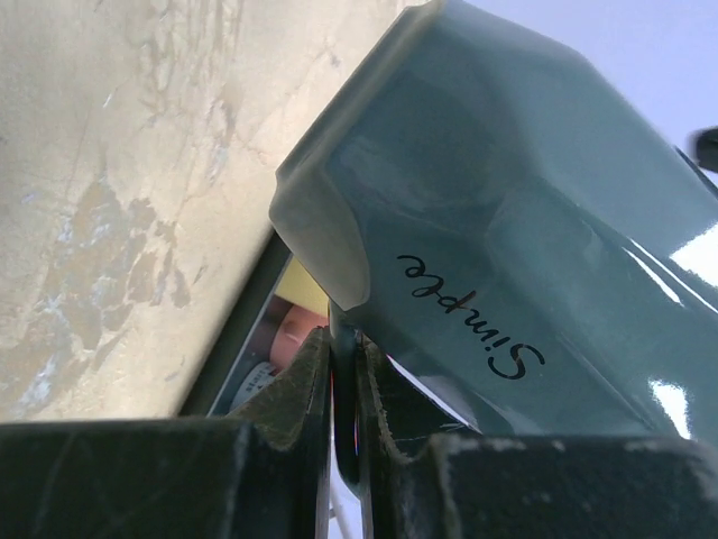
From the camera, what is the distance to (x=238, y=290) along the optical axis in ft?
1.130

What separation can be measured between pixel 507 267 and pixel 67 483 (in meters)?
0.080

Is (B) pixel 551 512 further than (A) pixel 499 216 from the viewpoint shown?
No

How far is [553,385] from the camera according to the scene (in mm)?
100

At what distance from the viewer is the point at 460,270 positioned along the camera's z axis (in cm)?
9.7

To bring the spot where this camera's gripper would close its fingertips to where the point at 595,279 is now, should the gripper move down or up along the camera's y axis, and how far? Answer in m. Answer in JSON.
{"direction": "up", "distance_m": 0.026}

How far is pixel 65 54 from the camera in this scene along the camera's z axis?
15.0 centimetres

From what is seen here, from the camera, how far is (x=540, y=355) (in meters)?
0.099

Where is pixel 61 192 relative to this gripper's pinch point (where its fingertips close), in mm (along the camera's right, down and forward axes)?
(-101, -56, 22)

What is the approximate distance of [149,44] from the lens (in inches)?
7.09

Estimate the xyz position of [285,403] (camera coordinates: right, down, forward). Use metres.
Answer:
(-0.013, 0.024, 0.086)

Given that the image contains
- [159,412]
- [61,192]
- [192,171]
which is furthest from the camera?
[159,412]

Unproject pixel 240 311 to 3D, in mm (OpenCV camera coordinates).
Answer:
(-84, 30, 345)

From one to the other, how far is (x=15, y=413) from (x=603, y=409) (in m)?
0.213

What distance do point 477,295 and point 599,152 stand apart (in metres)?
0.036

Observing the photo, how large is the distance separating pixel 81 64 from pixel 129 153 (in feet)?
0.136

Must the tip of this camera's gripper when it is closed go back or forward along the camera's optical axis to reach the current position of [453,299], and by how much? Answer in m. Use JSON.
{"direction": "back", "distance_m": 0.048}

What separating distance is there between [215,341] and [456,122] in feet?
0.956

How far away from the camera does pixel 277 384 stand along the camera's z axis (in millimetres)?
96

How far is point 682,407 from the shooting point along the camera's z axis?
98 mm

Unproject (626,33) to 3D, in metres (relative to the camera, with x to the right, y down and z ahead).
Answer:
(0.270, -0.238, 0.496)

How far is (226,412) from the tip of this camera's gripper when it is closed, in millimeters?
307

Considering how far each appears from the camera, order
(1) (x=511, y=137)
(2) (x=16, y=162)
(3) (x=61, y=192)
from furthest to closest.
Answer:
(3) (x=61, y=192), (2) (x=16, y=162), (1) (x=511, y=137)

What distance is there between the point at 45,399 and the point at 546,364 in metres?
0.207

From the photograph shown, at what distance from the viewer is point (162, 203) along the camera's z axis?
226 millimetres

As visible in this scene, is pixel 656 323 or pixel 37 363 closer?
pixel 656 323
